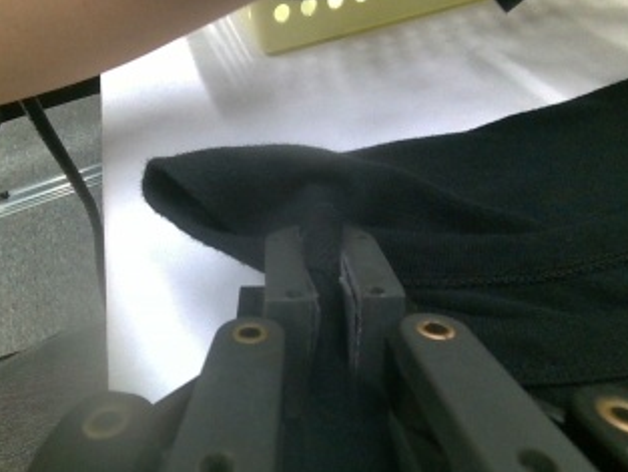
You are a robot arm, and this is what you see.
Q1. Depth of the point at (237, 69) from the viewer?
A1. 24.1 centimeters

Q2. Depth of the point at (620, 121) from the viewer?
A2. 19.2 centimeters

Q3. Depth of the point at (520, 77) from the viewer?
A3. 21.8 centimeters

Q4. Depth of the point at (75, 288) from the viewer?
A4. 98.3 centimeters

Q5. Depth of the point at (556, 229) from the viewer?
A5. 15.1 centimeters

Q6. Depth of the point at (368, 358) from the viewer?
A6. 8.3 centimeters

